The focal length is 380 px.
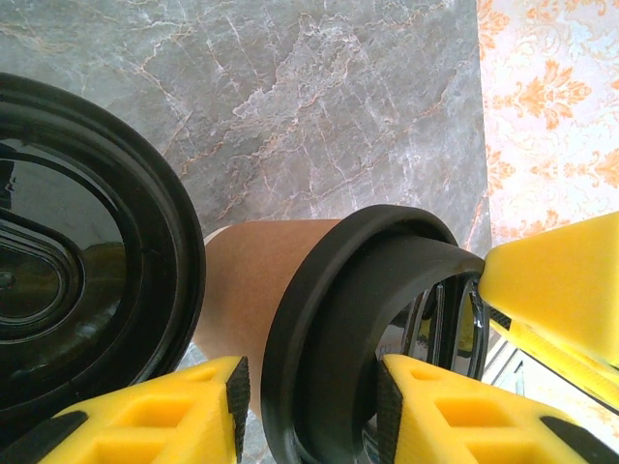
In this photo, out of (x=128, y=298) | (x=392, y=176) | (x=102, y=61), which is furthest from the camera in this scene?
(x=392, y=176)

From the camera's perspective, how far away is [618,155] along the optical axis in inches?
12.70

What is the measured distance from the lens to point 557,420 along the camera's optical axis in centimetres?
6.2

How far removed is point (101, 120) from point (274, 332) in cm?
6.4

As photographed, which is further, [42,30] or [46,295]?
[42,30]

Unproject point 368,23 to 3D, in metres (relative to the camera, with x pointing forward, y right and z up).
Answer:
(0.223, 0.038, 0.123)

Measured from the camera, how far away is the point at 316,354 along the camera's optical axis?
89 mm

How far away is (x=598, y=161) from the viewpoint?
335 millimetres

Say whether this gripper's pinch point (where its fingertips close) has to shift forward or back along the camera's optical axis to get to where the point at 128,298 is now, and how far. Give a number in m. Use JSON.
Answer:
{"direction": "forward", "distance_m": 0.020}

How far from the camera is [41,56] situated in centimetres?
12.3

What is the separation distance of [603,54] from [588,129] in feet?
0.19

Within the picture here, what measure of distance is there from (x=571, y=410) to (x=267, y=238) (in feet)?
1.64

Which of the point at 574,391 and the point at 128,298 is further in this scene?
the point at 574,391

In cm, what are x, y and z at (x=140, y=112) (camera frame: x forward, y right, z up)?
(14.5, -6.3, 4.6)

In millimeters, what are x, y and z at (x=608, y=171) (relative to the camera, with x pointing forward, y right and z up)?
(332, 268, 54)

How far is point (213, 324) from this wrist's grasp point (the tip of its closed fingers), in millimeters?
49

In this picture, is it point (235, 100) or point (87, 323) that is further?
point (235, 100)

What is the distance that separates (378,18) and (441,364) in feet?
0.67

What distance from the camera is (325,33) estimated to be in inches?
7.93

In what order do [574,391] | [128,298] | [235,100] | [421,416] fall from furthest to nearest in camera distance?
[574,391], [235,100], [128,298], [421,416]

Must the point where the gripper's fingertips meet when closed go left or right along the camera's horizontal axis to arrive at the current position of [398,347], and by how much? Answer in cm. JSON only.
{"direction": "right", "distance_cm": 2.3}

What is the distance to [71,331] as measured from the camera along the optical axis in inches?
4.09

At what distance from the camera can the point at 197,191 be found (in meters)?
0.17

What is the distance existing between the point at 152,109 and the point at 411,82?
0.18 meters

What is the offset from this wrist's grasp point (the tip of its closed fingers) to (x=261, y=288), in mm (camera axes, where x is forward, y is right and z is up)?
(18, -14, 18)

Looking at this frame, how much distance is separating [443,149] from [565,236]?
217 millimetres

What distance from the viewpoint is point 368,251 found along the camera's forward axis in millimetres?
100
